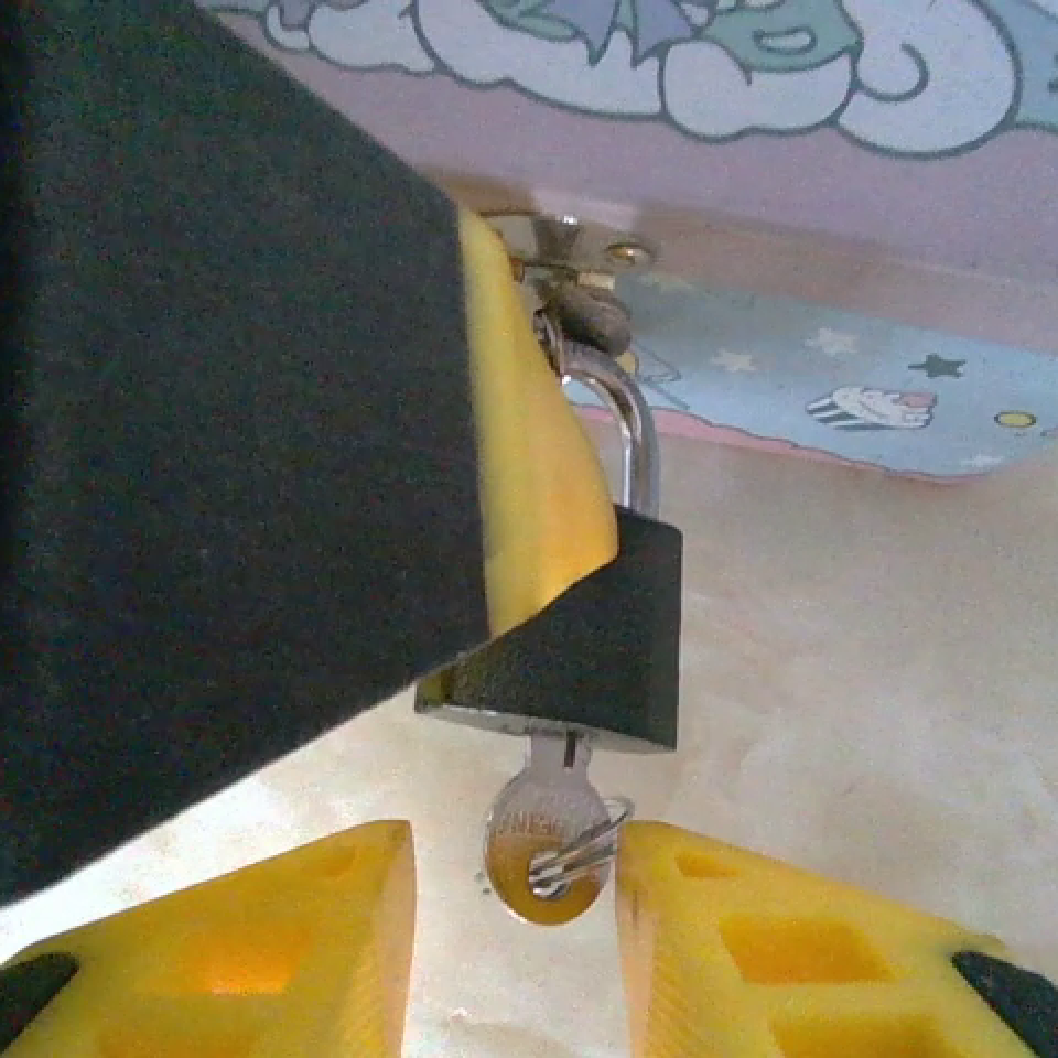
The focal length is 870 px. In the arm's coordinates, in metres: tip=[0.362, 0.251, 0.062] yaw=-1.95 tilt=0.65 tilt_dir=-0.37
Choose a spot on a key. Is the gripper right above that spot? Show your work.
Key: pixel (547, 845)
Going straight down, the gripper lands at: (517, 864)
Offset right in the picture ~ 0.003 m
Offset up in the picture ~ 0.001 m
Picture right, in the arm's axes = (cos(yaw), sin(yaw)) = (cos(-1.95), sin(-1.95)) = (-0.370, -0.929)
Picture up, in the arm's axes = (-sin(yaw), cos(yaw)) = (0.929, -0.370)
Move = offset right * picture right + offset up * picture up = 0.003 * (-0.370, -0.929) + 0.001 * (0.929, -0.370) = (0.000, -0.003) m
Goal = tip + move = (0.362, 0.251) + (0.000, -0.003) = (0.362, 0.248) m
Distance to move = sqrt(0.000**2 + (-0.003)**2) = 0.003 m
Lined up (within 0.02 m)? 0.003 < 0.02, so yes
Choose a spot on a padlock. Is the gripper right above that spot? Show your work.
Padlock: pixel (567, 651)
Going straight down, the gripper lands at: (517, 864)
Offset right in the picture ~ 0.005 m
Offset up in the picture ~ 0.022 m
Picture right, in the arm's axes = (cos(yaw), sin(yaw)) = (cos(-1.95), sin(-1.95)) = (-0.370, -0.929)
Picture up, in the arm's axes = (-sin(yaw), cos(yaw)) = (0.929, -0.370)
Move = offset right * picture right + offset up * picture up = 0.005 * (-0.370, -0.929) + 0.022 * (0.929, -0.370) = (0.019, -0.013) m
Goal = tip + move = (0.362, 0.251) + (0.019, -0.013) = (0.381, 0.238) m
Distance to move = sqrt(0.019**2 + (-0.013)**2) = 0.023 m
Lined up (within 0.02 m)? 0.023 >= 0.02, so no
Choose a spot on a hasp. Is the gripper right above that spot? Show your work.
Hasp: pixel (567, 243)
Going straight down, the gripper lands at: (517, 864)
Offset right in the picture ~ 0.005 m
Offset up in the picture ~ 0.065 m
Picture right, in the arm's axes = (cos(yaw), sin(yaw)) = (cos(-1.95), sin(-1.95)) = (-0.370, -0.929)
Picture up, in the arm's axes = (-sin(yaw), cos(yaw)) = (0.929, -0.370)
Move = offset right * picture right + offset up * picture up = 0.005 * (-0.370, -0.929) + 0.065 * (0.929, -0.370) = (0.059, -0.029) m
Goal = tip + move = (0.362, 0.251) + (0.059, -0.029) = (0.421, 0.222) m
Distance to move = sqrt(0.059**2 + (-0.029)**2) = 0.066 m
Lined up (within 0.02 m)? 0.066 >= 0.02, so no
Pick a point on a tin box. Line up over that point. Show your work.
Tin box: pixel (843, 111)
Going straight down, the gripper lands at: (517, 864)
Offset right in the picture ~ 0.030 m
Offset up in the picture ~ 0.070 m
Picture right, in the arm's axes = (cos(yaw), sin(yaw)) = (cos(-1.95), sin(-1.95)) = (-0.370, -0.929)
Picture up, in the arm's axes = (-sin(yaw), cos(yaw)) = (0.929, -0.370)
Move = offset right * picture right + offset up * picture up = 0.030 * (-0.370, -0.929) + 0.070 * (0.929, -0.370) = (0.054, -0.054) m
Goal = tip + move = (0.362, 0.251) + (0.054, -0.054) = (0.416, 0.197) m
Distance to move = sqrt(0.054**2 + (-0.054)**2) = 0.076 m
Already lined up (within 0.02 m)? 0.076 >= 0.02, so no
